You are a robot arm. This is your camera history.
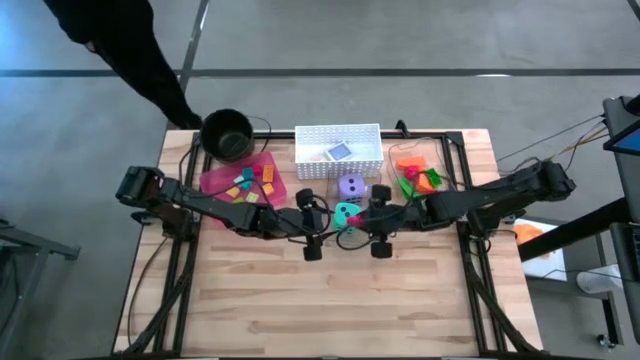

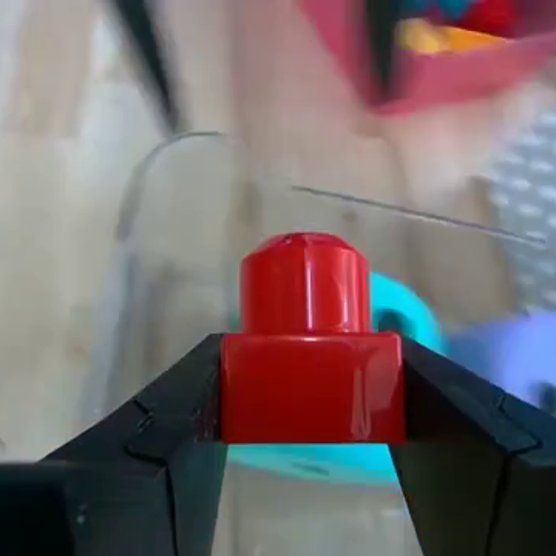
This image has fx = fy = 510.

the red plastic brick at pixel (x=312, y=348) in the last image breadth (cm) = 3.1
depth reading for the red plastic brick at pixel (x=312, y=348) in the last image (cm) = 8.9
